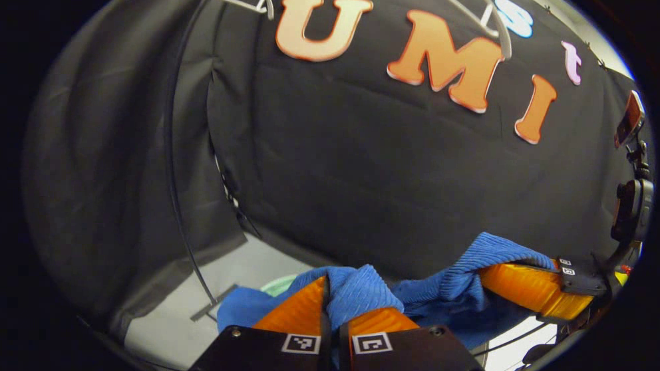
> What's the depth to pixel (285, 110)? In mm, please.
666 mm.
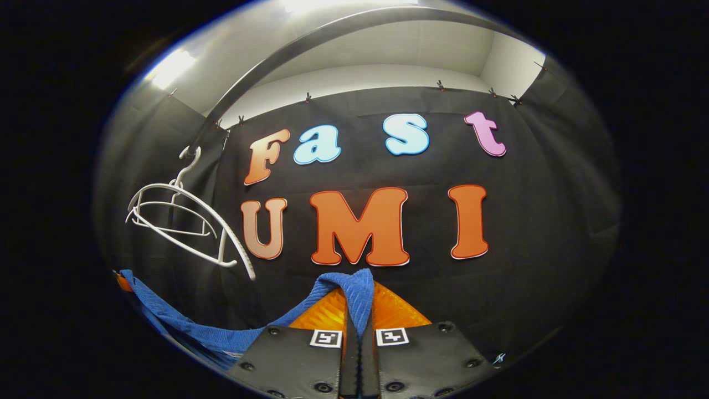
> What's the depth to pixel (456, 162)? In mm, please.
610 mm.
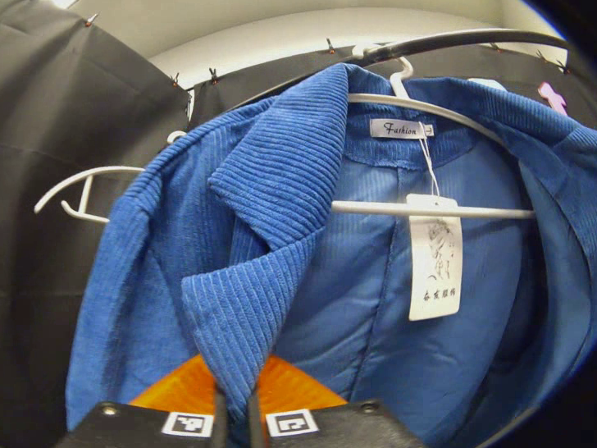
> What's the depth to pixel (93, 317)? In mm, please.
99 mm.
